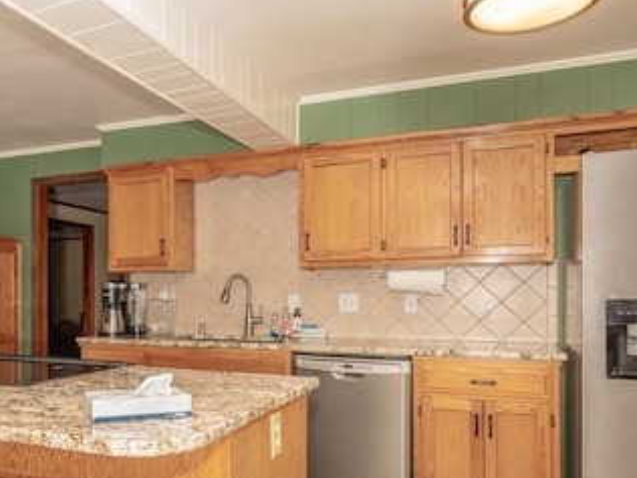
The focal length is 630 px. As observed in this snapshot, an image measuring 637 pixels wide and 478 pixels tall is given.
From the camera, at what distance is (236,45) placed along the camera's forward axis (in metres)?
3.15

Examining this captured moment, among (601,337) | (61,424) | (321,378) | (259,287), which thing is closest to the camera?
(61,424)

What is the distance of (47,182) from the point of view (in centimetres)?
498

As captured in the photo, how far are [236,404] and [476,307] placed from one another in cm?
258

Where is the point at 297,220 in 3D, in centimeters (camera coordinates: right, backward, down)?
(-16, -422, -11)

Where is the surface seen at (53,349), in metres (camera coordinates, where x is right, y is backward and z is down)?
(-2.91, -6.45, 1.21)

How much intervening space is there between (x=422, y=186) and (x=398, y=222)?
0.24 meters

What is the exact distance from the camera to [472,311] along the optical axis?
3920 mm

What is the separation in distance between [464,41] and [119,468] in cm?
272

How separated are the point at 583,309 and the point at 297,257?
175 cm

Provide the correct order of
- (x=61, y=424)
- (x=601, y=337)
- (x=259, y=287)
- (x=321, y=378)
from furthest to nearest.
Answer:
(x=259, y=287) → (x=321, y=378) → (x=601, y=337) → (x=61, y=424)

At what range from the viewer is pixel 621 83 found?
3739 mm

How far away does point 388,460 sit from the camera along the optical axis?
131 inches

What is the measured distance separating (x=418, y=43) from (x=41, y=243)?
3.31 metres

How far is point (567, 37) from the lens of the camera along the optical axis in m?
3.49

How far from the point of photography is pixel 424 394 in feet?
11.0

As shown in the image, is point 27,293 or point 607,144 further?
point 27,293

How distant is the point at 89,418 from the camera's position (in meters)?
1.34

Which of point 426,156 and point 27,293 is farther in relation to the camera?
point 27,293

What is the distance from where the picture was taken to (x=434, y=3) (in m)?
2.96

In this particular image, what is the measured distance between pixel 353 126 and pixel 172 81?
61.2 inches

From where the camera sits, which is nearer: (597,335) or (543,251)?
(597,335)

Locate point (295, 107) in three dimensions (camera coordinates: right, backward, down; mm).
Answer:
(-170, -4032, -802)
